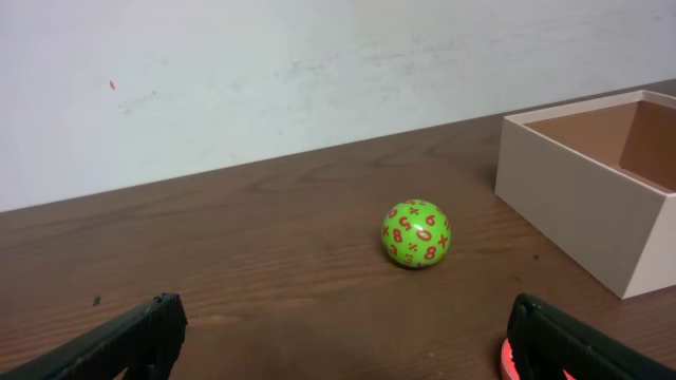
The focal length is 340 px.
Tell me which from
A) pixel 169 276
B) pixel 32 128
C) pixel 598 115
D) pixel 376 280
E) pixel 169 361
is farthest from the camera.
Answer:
pixel 32 128

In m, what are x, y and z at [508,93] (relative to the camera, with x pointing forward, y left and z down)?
(0.644, -0.317, -0.184)

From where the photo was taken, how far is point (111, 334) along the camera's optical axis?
2.69 inches

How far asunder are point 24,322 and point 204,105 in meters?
0.35

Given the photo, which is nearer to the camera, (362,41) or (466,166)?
(466,166)

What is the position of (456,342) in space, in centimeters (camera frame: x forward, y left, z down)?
(26.9, -9.2, 12.0)

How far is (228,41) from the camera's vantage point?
51.0 centimetres

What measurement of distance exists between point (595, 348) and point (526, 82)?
69.3 centimetres

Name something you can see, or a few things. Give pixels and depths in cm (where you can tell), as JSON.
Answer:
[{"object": "orange disc", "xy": [507, 357]}, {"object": "green numbered ball", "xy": [416, 234], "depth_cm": 30.9}]

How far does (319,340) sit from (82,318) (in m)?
0.25

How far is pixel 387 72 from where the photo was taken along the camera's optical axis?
580 mm

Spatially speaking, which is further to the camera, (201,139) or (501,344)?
(201,139)

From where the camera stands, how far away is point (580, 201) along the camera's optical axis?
0.991ft

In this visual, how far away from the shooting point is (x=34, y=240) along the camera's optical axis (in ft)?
1.57

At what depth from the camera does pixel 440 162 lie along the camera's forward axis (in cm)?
52.9

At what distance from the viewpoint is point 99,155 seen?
55.3 cm

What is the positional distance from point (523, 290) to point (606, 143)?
0.28 m

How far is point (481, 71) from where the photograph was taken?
612mm
